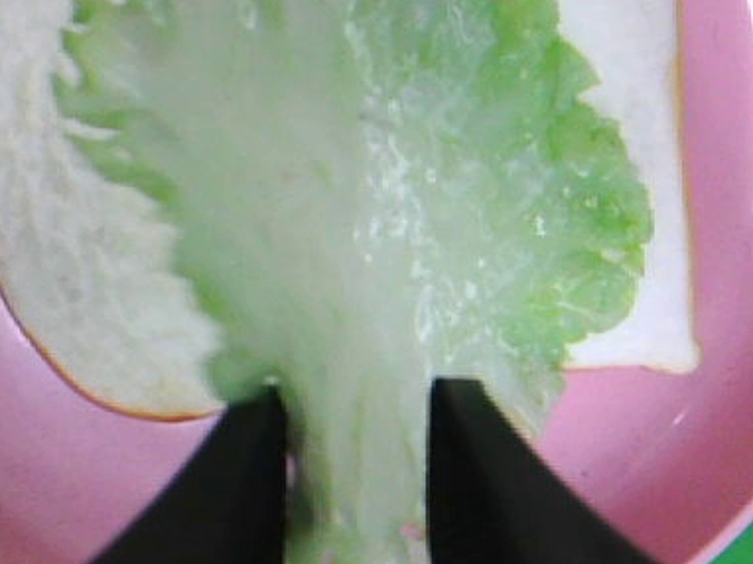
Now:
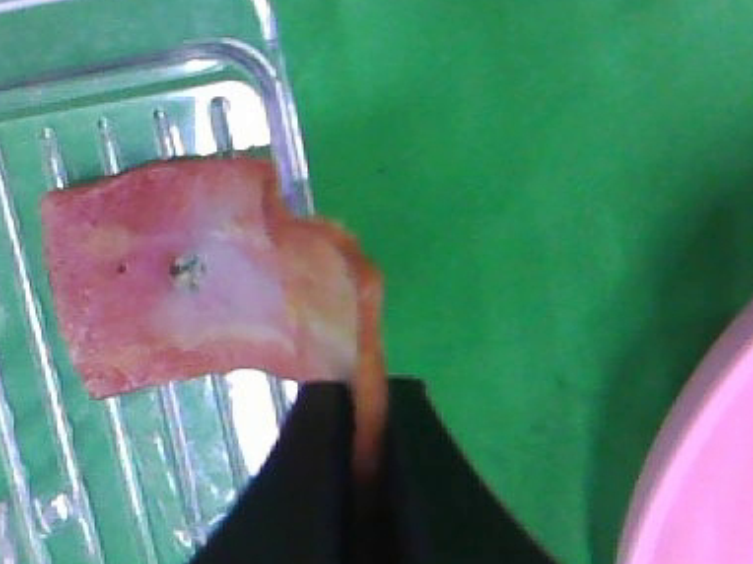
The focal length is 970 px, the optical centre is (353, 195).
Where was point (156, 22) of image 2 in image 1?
out of view
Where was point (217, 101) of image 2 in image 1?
out of view
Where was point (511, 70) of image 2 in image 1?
out of view
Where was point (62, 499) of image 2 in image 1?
out of view
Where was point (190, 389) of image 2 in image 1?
out of view
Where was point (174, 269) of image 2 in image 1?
out of view
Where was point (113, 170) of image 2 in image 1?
out of view
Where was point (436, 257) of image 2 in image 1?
out of view
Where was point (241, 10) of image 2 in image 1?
out of view
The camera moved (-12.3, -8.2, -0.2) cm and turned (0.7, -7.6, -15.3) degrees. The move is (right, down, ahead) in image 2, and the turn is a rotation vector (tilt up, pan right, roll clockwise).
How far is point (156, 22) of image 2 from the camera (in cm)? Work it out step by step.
Same point in image 1: out of view, so can't triangulate
Depth by eye: about 18.1 cm
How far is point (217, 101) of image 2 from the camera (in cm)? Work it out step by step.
Same point in image 1: out of view, so can't triangulate
Depth by eye: about 18.2 cm
